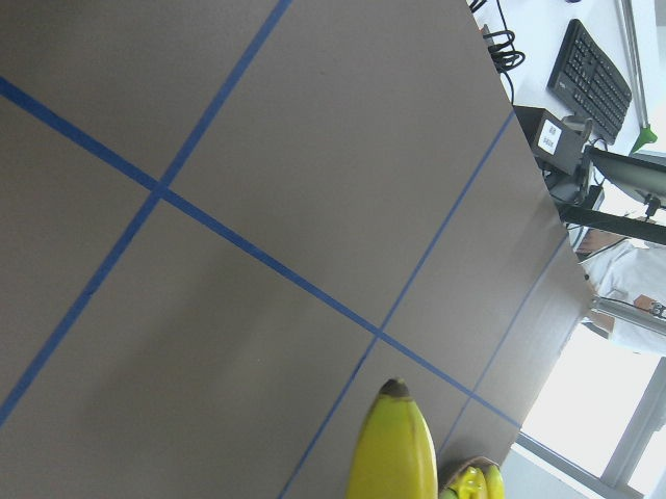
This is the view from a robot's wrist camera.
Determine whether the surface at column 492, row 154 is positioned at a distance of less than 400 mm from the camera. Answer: nope
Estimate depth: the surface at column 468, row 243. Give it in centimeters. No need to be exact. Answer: Its depth is about 78 cm.
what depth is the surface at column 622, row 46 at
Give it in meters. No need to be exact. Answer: About 1.17 m.
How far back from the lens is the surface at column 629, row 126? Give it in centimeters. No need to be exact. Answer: Roughly 139 cm.
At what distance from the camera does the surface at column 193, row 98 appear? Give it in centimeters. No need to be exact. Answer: The camera is 40 cm from the surface at column 193, row 98.
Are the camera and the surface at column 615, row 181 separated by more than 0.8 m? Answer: yep
